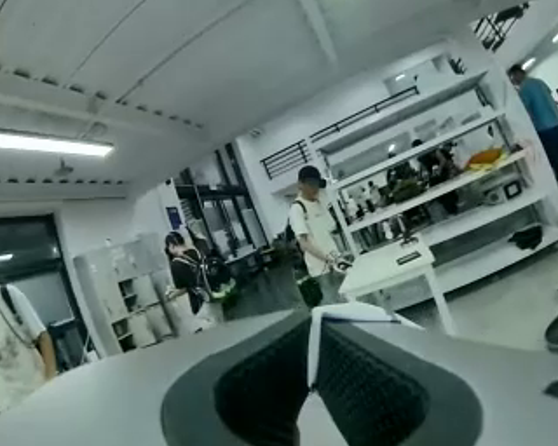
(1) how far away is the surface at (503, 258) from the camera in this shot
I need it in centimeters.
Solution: 188.7 cm
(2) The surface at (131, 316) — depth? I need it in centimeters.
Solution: 309.1 cm
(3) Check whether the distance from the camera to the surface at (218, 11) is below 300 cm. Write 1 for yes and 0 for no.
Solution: 1
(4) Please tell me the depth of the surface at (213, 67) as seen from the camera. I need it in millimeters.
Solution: 2135 mm
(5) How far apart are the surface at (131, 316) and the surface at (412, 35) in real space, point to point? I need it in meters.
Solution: 4.697 m
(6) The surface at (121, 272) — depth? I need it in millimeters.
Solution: 3186 mm
